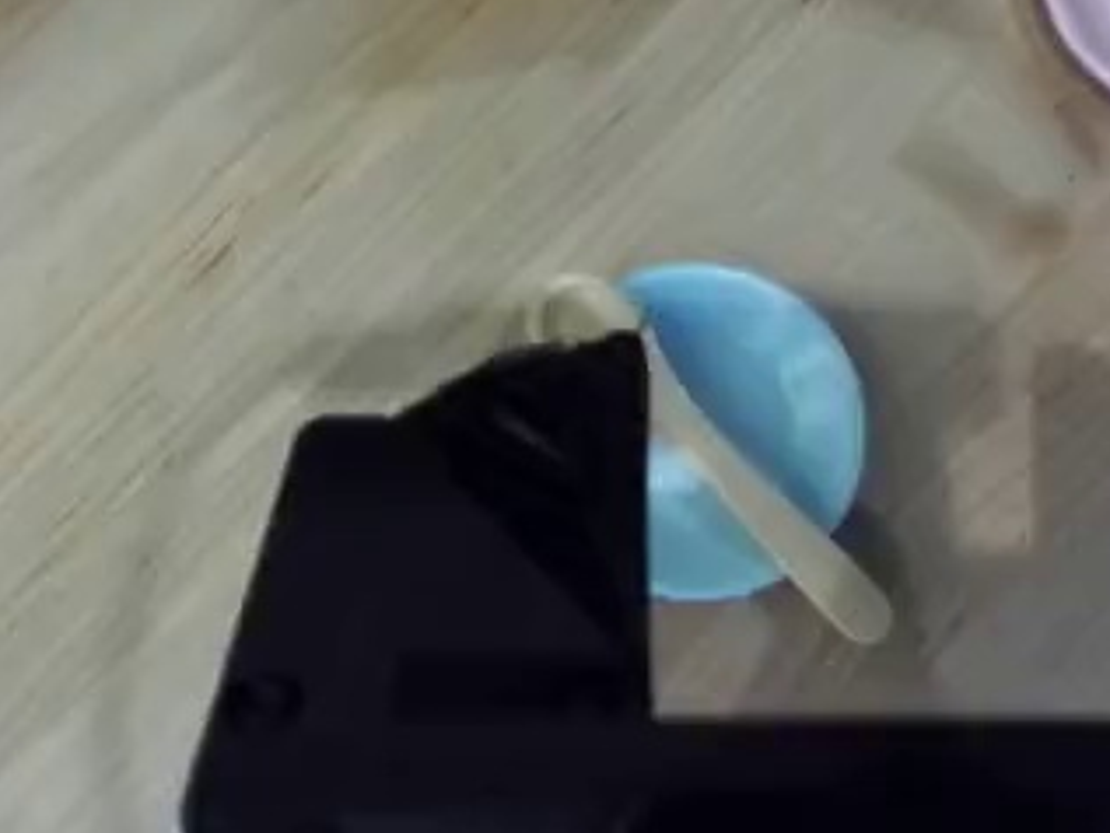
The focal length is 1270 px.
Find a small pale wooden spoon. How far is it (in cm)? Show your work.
Position in the image: (579, 309)
Opposite edges: (546, 288), (890, 613)
Apparent size = sqrt((890 - 546)**2 + (613 - 288)**2) = 473 px
Real size ~ 10.7 cm
Distance = focal length * real size / apparent size = 1270 * 10.7 / 473 = 28.7 cm
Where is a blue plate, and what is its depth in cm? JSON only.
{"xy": [751, 344], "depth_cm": 30.7}
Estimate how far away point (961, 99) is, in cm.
32.6
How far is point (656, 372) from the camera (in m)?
0.292
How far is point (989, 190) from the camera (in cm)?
32.2
